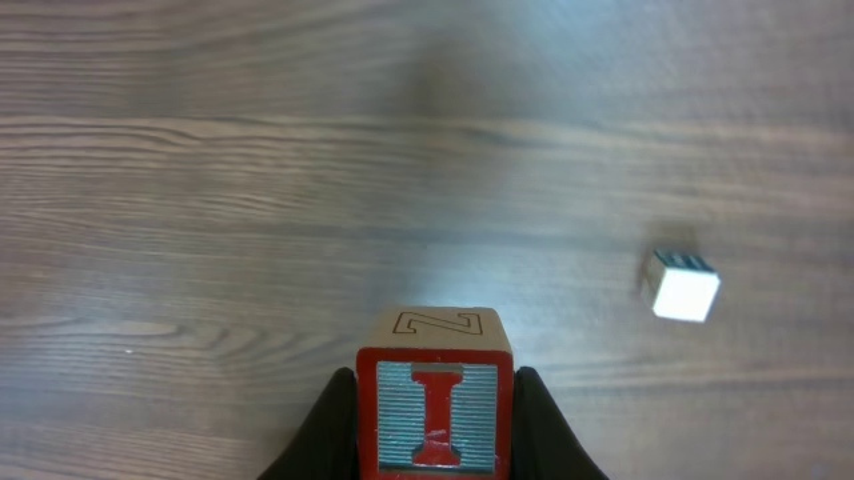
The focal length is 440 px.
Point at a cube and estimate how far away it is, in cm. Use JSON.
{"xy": [434, 359], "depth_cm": 8.2}
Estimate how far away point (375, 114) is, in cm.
26.4
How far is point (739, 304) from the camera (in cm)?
28.6
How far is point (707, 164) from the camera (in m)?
0.25
